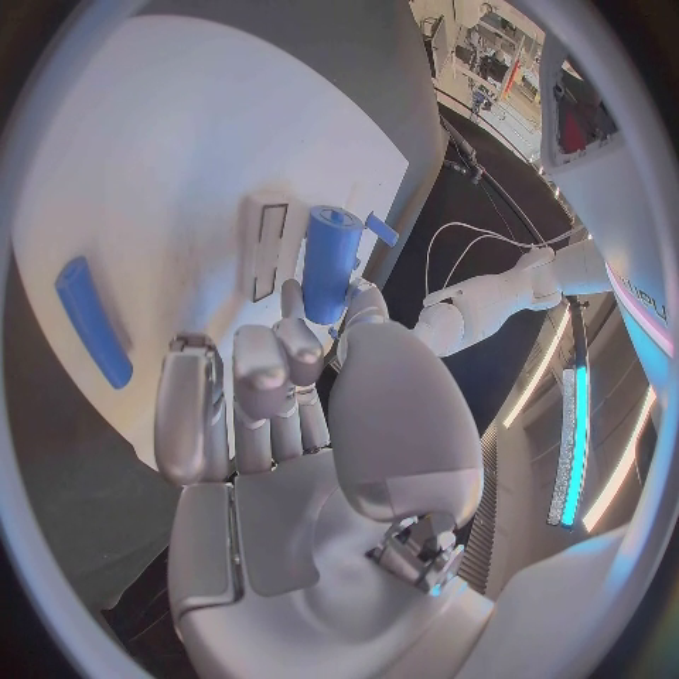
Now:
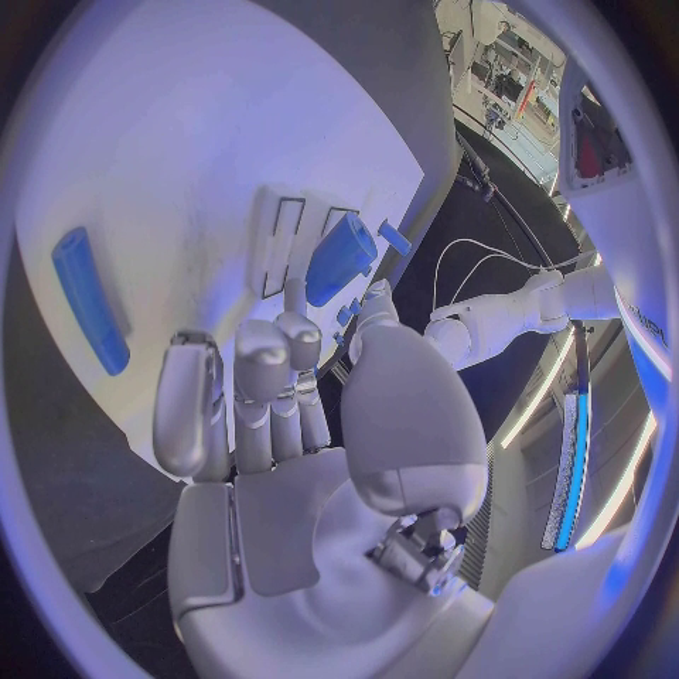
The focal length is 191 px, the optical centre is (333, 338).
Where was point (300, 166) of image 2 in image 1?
[281, 172]
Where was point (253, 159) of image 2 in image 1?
[235, 172]
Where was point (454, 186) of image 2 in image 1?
[442, 171]
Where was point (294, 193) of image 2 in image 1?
[277, 199]
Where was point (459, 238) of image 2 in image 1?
[448, 222]
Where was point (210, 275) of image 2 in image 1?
[202, 285]
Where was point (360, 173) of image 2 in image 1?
[341, 171]
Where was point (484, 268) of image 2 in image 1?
[475, 249]
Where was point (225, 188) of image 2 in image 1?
[211, 204]
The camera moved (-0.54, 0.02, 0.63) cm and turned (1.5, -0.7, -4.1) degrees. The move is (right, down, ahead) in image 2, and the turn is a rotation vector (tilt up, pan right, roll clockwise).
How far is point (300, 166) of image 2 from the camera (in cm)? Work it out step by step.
Same point in image 1: (281, 172)
Lens distortion: too large to triangulate
Estimated depth ≈ 9.2 cm
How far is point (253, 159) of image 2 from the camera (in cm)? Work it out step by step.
Same point in image 1: (235, 172)
Lens distortion: too large to triangulate
Estimated depth ≈ 6.9 cm
